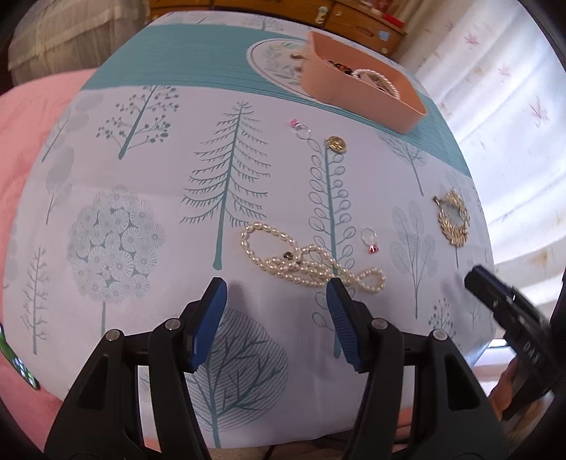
The pink box located at (357, 97) and the red stone located at (370, 241): which is further from the camera?
The pink box
depth of the gold leaf hair comb located at (453, 221)
Use inches.
8.5 in
Estimate the camera's range to point (327, 119). Use inches.
8.5 in
How far is point (203, 287) from the pink box located at (357, 97) (inches)?
9.8 in
